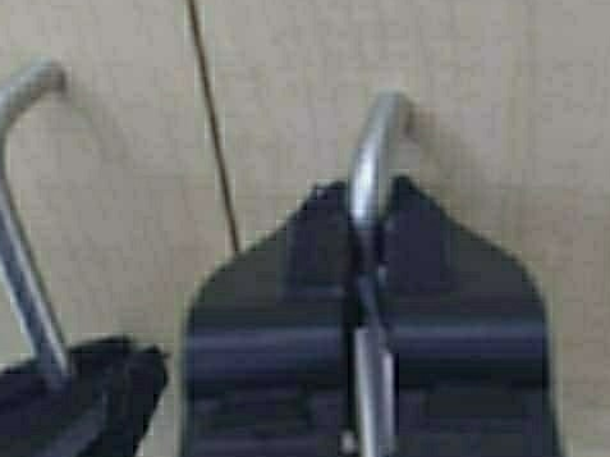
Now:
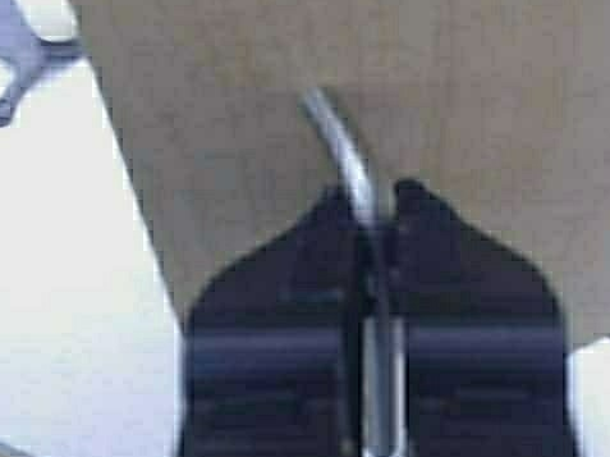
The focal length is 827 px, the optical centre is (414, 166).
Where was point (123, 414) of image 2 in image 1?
out of view
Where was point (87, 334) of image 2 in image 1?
out of view
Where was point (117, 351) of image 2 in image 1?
out of view
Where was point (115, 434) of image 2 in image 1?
out of view
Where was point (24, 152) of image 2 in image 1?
out of view
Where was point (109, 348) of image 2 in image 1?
out of view
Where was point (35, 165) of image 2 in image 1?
out of view
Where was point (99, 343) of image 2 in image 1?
out of view
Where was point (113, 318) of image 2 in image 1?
out of view
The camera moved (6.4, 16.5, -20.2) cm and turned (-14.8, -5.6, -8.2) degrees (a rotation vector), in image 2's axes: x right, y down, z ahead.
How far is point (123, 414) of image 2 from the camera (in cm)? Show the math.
Same point in image 1: out of view, so can't triangulate
Depth by eye ~ 58.5 cm
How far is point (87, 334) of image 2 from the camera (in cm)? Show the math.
Same point in image 1: out of view, so can't triangulate
Depth by eye ~ 62.9 cm
